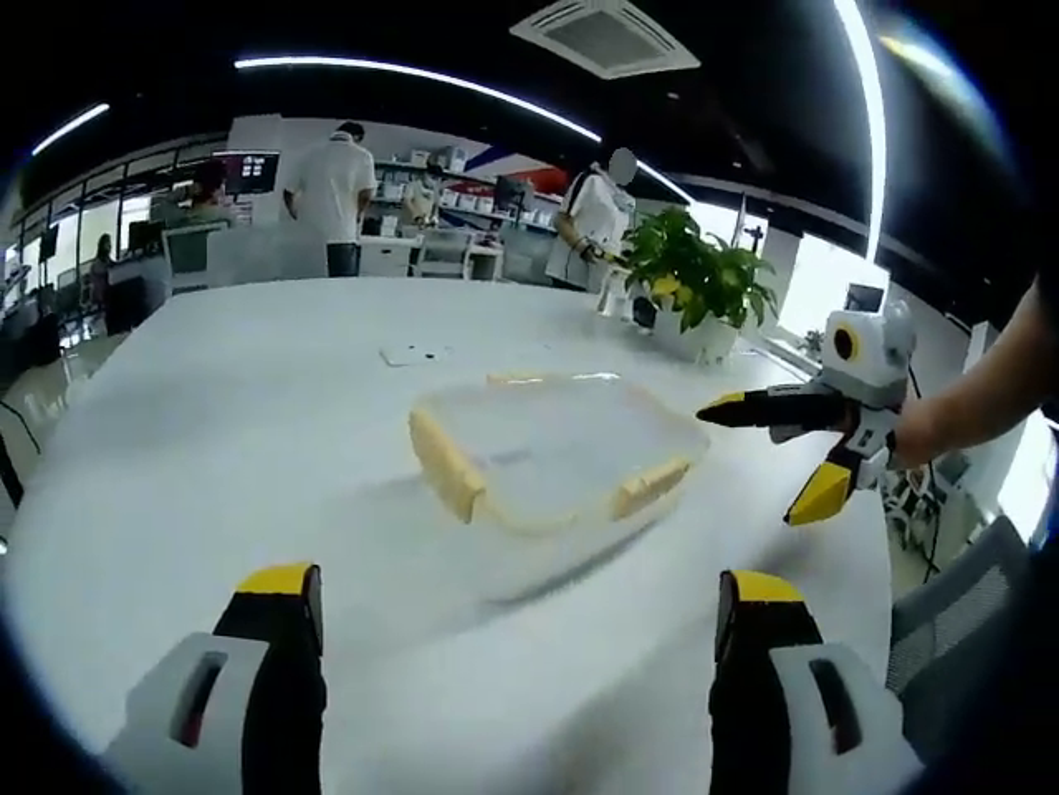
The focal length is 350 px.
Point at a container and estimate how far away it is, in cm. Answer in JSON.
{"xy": [553, 467], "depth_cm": 27.3}
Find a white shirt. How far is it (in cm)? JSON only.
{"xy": [328, 178], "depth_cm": 170.2}
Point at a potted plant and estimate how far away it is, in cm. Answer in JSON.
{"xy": [704, 285], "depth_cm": 61.9}
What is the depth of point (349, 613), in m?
0.13
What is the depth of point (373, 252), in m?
2.48
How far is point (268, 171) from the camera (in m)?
1.88
